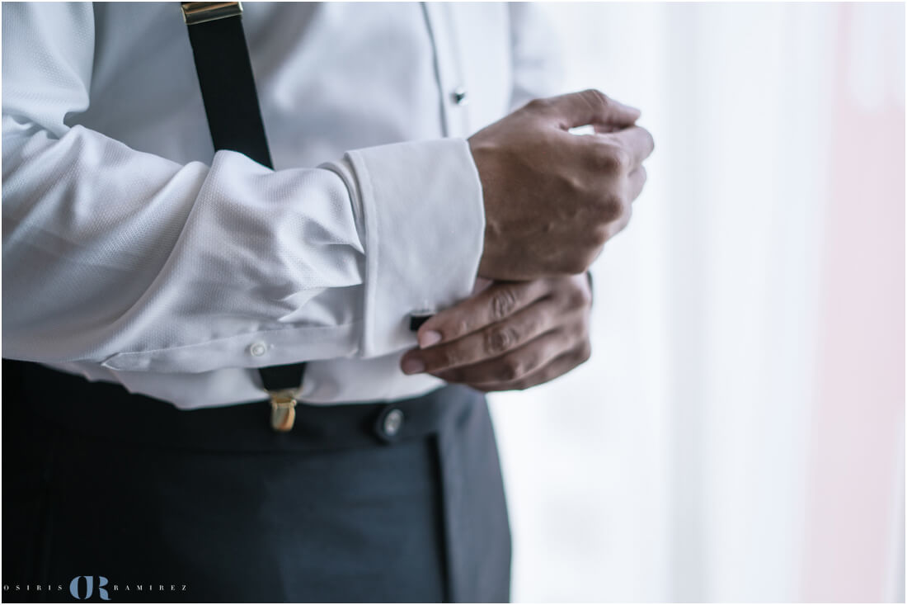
Q: how long is the french cuff at pixel (416, 233) actually, not in the image
(in cm)
A: I'd put the french cuff at pixel (416, 233) at 11 centimetres.
Q: will need to grip the french cuff at pixel (416, 233), how wide is it
(in cm)
A: 6 centimetres wide.
Q: Camera distance of the french cuff at pixel (416, 233)? (in cm)
A: The camera is 47 centimetres from the french cuff at pixel (416, 233).
